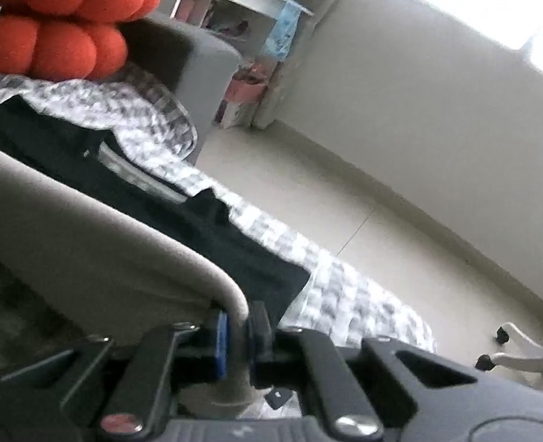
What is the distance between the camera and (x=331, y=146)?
2195 millimetres

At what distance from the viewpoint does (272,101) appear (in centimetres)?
213.1

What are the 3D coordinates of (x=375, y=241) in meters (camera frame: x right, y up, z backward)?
(0.444, -0.089, -1.671)

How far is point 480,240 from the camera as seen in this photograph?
1977mm

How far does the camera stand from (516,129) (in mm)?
1764

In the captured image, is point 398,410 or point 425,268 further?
point 425,268

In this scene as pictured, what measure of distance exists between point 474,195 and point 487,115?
16.96 inches

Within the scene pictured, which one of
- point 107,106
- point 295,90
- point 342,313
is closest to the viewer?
point 342,313

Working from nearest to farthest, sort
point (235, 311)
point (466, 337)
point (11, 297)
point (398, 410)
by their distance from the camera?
point (398, 410) → point (235, 311) → point (11, 297) → point (466, 337)

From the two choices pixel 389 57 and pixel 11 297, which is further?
pixel 389 57

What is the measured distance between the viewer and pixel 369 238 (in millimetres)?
1677

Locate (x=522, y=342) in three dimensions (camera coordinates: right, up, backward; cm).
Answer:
(99.2, -47.5, -129.4)

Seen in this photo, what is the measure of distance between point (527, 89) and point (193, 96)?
1.806 meters

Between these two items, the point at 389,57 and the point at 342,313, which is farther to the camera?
the point at 389,57

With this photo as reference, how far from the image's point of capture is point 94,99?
572mm

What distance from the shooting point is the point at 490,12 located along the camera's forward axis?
166.4 centimetres

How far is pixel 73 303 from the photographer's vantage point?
17.0 centimetres

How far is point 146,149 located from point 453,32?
75.03 inches

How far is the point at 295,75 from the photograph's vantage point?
213.0 centimetres

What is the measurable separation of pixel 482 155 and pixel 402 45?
71.2 cm

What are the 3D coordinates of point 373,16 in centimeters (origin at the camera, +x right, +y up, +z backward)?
(56.4, 108.2, -190.1)

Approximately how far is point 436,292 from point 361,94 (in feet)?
3.671

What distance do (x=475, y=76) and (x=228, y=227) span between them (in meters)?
1.925
